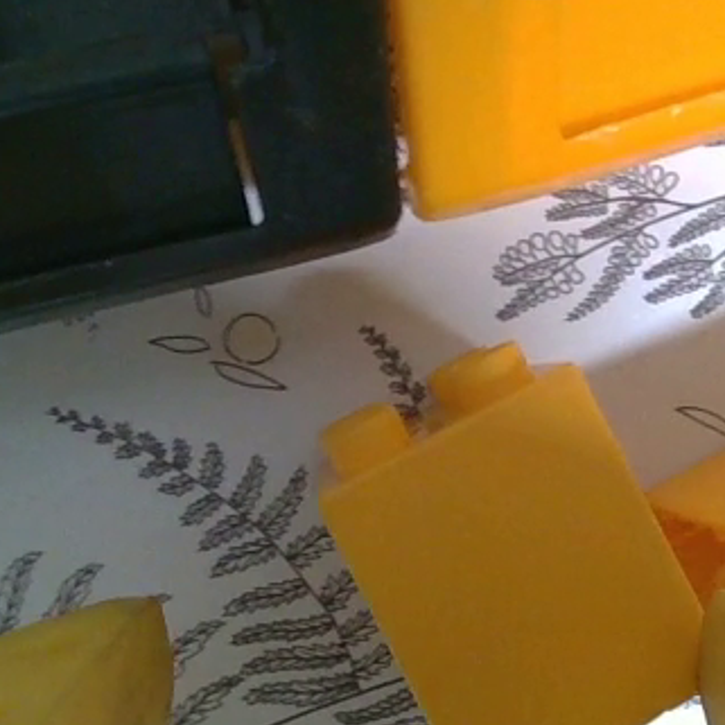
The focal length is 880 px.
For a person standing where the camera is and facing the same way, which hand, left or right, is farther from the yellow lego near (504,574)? Left.
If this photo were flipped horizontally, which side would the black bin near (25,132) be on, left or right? Right.
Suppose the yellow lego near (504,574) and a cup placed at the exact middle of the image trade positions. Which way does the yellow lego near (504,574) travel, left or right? Left.
